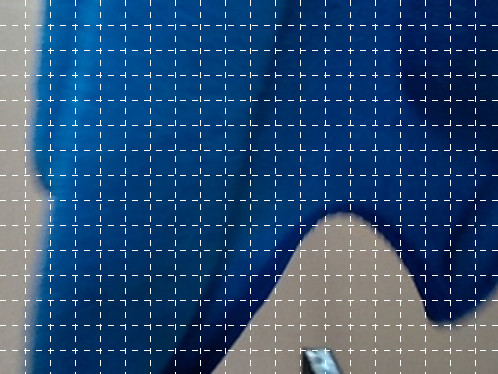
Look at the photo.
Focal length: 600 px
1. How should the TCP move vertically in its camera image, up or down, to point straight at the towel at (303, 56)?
Up.
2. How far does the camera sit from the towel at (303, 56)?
Roughly 0.126 m.
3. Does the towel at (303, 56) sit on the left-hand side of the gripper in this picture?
No.
